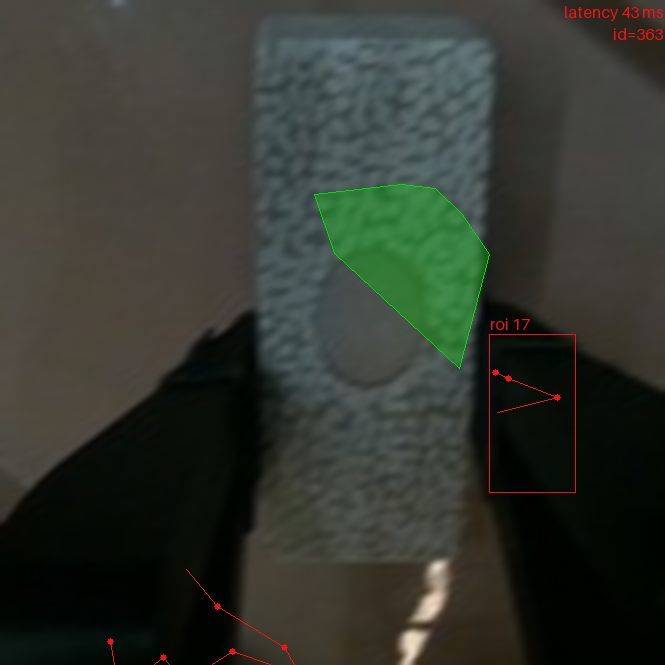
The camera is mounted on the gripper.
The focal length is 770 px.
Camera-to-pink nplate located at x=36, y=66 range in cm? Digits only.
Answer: 16.1
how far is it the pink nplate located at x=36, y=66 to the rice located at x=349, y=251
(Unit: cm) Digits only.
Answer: 8.4
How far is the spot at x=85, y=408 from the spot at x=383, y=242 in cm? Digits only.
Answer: 9.2
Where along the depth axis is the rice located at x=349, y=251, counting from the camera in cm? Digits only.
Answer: 12.1
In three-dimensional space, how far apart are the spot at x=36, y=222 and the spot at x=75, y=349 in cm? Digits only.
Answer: 2.4
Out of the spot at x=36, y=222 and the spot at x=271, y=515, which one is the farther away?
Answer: spot at x=36, y=222
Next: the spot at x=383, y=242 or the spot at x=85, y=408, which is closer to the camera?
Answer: spot at x=383, y=242
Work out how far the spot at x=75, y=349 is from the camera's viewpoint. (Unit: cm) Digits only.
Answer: 17.7
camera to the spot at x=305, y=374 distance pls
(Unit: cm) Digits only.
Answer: 12.7
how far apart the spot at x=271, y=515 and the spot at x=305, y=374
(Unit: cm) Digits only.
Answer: 2.1
